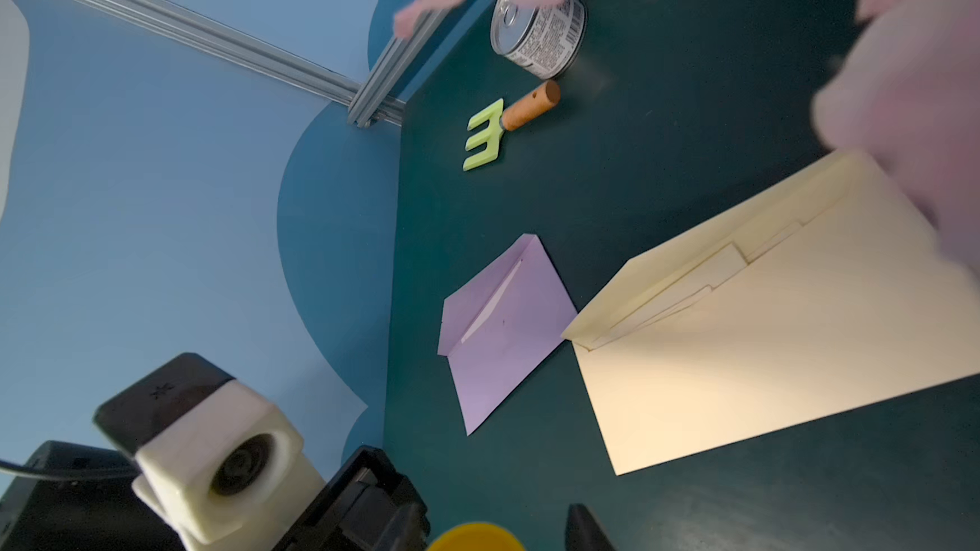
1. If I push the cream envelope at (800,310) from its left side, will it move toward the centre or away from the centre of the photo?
away from the centre
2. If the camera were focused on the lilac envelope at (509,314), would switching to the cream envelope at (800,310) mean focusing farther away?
no
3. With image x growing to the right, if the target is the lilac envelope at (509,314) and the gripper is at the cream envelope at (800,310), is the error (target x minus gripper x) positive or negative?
negative
